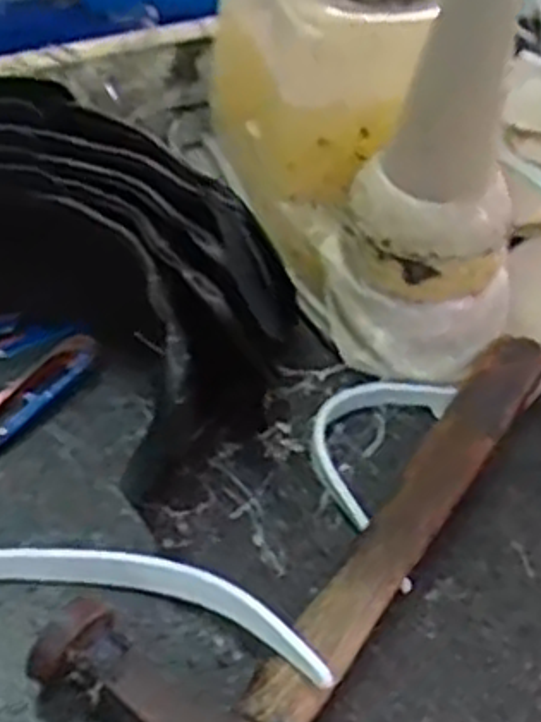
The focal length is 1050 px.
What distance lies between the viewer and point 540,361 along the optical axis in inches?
17.69

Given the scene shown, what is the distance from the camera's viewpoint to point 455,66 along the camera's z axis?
0.39 metres

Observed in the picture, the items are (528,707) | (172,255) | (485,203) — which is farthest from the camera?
(485,203)

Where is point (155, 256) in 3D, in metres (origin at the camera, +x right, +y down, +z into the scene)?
(-0.044, -0.039, 0.398)

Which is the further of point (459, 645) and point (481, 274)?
point (481, 274)

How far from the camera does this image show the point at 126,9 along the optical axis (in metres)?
1.13

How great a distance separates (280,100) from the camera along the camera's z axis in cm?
46.1

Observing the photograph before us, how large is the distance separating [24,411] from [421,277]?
0.17 m

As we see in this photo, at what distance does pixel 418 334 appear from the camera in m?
0.45

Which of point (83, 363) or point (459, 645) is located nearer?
point (459, 645)

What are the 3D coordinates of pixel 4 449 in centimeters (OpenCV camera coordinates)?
(-10.7, 3.5, 41.3)

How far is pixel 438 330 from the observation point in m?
0.45

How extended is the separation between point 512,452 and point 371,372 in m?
0.07

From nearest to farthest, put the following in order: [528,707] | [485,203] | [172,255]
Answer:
[528,707]
[172,255]
[485,203]

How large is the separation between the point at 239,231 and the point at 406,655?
0.581ft

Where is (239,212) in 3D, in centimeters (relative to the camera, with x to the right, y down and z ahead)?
(-1.3, -6.0, 42.9)

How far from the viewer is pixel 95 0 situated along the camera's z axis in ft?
3.74

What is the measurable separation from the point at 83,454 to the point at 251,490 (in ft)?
0.23

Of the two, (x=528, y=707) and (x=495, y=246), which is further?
(x=495, y=246)

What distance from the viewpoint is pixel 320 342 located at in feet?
1.55

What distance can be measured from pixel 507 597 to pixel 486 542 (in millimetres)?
25

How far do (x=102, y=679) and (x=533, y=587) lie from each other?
0.550 ft

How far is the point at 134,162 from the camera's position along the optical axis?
0.44 m
